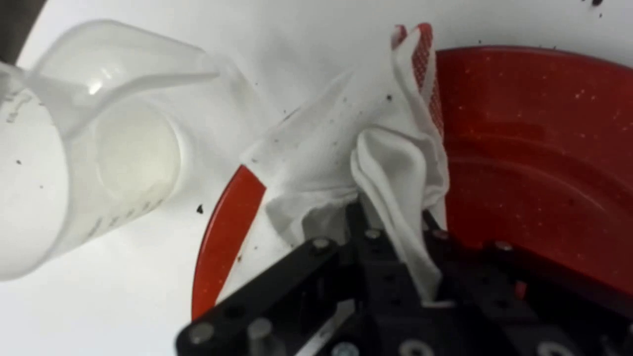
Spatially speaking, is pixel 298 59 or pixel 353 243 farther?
pixel 298 59

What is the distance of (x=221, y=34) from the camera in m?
0.194

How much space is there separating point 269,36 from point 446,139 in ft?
0.340

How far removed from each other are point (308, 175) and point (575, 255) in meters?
0.126

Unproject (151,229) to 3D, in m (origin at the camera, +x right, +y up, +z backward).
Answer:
(-0.100, -0.031, -0.220)

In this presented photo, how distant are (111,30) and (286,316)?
0.198 meters

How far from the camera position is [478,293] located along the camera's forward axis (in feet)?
0.305

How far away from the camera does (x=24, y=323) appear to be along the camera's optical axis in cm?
25.1

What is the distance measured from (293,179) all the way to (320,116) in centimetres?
2.9

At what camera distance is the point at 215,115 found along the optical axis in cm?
20.2

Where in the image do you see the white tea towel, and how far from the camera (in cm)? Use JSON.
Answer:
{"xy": [316, 149], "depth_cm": 15.3}

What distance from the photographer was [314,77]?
0.187 meters

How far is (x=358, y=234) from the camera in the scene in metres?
0.132

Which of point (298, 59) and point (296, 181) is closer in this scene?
point (296, 181)

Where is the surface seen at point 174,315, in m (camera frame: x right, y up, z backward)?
(-0.088, -0.085, -0.225)

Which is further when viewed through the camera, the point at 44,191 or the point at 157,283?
the point at 157,283

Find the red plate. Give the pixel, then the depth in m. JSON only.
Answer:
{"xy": [534, 113], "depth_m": 0.149}

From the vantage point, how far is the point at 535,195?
16.3cm

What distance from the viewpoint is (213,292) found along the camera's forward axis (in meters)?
0.193
